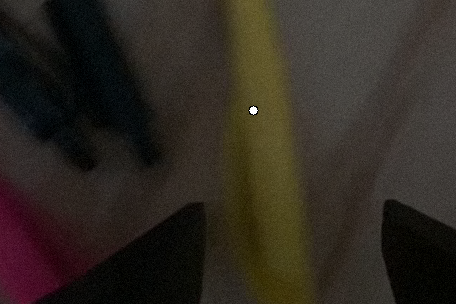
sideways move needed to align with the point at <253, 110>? Left by 9 millimetres
